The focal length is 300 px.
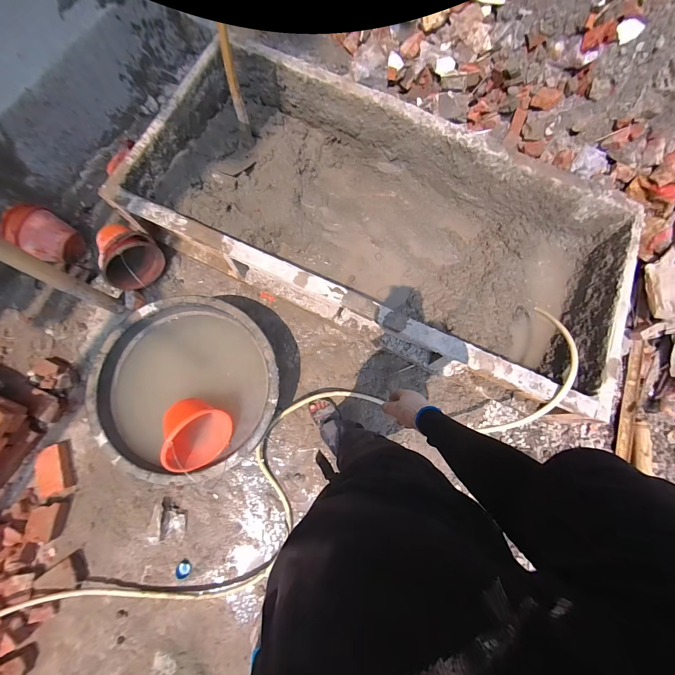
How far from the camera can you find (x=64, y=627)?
3.785 ft

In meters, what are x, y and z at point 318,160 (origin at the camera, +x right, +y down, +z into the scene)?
(-0.107, -0.988, 1.681)

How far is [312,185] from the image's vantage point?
1.64 m

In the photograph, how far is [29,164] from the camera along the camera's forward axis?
143.1cm

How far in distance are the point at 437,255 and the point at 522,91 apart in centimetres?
78.4

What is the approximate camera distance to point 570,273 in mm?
1502

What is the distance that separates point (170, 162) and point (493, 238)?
1.63 m

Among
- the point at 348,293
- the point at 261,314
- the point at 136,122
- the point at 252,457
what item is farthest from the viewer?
the point at 136,122

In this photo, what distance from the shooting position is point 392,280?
5.052ft

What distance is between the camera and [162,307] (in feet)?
3.97

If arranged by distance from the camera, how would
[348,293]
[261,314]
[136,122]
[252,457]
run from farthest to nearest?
[136,122]
[261,314]
[252,457]
[348,293]

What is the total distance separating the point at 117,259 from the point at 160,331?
417 mm

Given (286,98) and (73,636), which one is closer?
(73,636)

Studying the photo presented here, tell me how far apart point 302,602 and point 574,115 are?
195.6 cm

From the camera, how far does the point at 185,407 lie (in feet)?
3.59

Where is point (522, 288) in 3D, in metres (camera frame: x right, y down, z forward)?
(0.910, -0.241, 1.485)

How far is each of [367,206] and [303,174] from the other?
0.38 meters

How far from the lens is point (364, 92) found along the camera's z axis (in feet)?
4.62

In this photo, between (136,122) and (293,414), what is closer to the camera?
(293,414)

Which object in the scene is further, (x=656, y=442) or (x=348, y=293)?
(x=656, y=442)

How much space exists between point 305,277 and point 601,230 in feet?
4.56

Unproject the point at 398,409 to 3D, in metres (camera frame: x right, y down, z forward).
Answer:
(0.130, 0.153, 0.641)

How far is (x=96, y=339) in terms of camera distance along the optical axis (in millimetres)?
1468
